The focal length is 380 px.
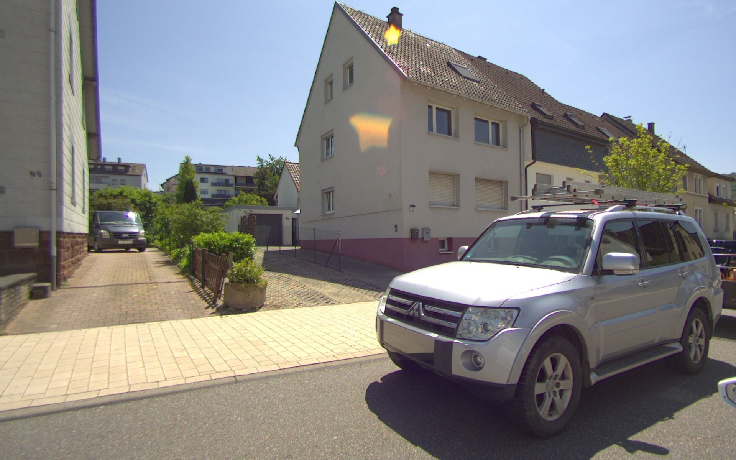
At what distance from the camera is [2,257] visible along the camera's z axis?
772 cm

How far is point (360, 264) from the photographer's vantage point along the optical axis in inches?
554

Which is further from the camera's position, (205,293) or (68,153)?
(68,153)

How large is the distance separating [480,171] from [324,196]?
7.90 metres

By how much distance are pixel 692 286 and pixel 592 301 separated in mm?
2266

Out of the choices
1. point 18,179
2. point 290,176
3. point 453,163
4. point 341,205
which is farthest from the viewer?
point 290,176

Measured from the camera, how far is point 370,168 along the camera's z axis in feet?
50.4

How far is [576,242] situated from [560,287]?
234 centimetres

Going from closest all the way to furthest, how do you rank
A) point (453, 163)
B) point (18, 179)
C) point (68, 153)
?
point (18, 179) → point (68, 153) → point (453, 163)

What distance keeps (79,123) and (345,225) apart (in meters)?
10.7

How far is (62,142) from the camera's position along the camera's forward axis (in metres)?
9.05

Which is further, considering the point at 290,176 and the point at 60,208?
the point at 290,176

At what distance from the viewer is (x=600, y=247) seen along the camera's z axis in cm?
573

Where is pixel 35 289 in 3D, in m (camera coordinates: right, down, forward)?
(-6.52, 1.07, 7.34)

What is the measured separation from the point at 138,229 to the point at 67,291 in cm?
1135

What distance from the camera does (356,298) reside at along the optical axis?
8.74 meters

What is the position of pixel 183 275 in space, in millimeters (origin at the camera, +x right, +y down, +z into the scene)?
(-4914, 1090, 9927)

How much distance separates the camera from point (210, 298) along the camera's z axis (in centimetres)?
779

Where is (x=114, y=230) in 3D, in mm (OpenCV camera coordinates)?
(-11516, -74, 16952)

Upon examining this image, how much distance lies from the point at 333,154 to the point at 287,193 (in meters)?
13.0

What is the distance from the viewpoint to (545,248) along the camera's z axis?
5511 mm

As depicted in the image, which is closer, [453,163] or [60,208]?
[60,208]

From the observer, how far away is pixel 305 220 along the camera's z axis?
21251 mm
